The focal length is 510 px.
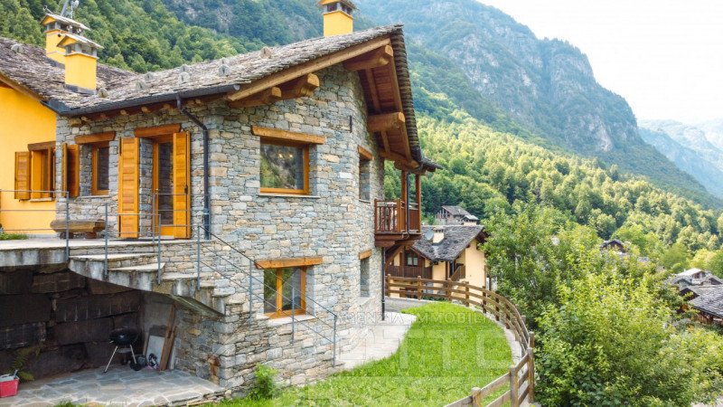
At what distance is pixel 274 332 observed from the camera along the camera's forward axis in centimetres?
961

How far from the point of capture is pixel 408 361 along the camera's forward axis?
1127 centimetres

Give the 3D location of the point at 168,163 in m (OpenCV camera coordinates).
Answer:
(-3.95, -0.82, 10.34)

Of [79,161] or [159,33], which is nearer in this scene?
[79,161]

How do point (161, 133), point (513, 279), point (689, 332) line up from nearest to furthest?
point (161, 133) < point (689, 332) < point (513, 279)

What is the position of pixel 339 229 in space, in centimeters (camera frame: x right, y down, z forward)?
(-50, 58, 1143)

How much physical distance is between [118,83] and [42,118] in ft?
6.92

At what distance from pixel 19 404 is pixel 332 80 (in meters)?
8.31

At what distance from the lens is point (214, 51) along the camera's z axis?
65.7 meters

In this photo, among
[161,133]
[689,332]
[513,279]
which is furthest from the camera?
[513,279]

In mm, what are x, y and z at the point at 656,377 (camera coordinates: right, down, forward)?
(6338, 3737, 10859)

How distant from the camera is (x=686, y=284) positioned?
50.1 meters

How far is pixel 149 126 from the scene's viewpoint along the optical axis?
9.99 metres

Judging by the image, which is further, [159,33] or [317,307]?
[159,33]

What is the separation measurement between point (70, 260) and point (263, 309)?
12.3 ft

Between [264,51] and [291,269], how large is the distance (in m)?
5.15

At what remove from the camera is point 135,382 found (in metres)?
9.05

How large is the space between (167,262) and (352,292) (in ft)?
14.8

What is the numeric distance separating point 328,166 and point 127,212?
4.18 m

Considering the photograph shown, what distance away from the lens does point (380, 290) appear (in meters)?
15.9

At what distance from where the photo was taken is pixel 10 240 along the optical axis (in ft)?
30.1

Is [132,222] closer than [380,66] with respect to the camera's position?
Yes

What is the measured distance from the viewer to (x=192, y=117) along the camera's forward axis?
29.6 feet
